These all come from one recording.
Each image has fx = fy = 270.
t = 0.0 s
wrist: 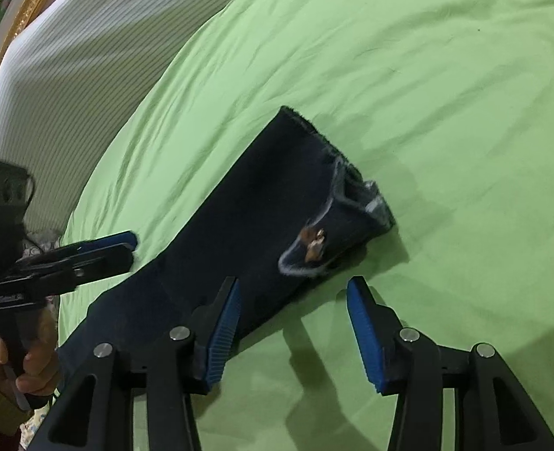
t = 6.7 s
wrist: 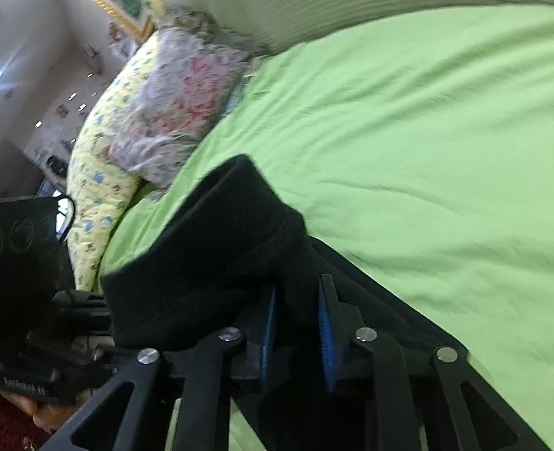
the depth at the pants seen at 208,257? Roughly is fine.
About 114 mm
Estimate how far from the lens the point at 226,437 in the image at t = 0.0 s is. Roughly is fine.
About 165 mm
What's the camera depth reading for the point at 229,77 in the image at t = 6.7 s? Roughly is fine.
About 520 mm
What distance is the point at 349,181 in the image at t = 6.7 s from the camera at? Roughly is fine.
About 236 mm
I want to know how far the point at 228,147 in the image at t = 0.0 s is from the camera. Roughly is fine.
About 236 mm
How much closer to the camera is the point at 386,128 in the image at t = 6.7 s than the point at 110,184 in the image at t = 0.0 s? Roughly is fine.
182 mm
